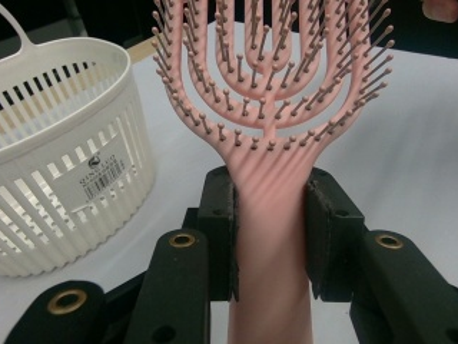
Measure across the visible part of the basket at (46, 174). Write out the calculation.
True size ≈ 16.7 cm
Opposite edges: (45, 43), (45, 270)
Size in the image = 270 − 43 = 227 px
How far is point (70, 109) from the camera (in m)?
0.274
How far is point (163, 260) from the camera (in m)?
0.064
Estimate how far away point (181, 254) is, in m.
0.066
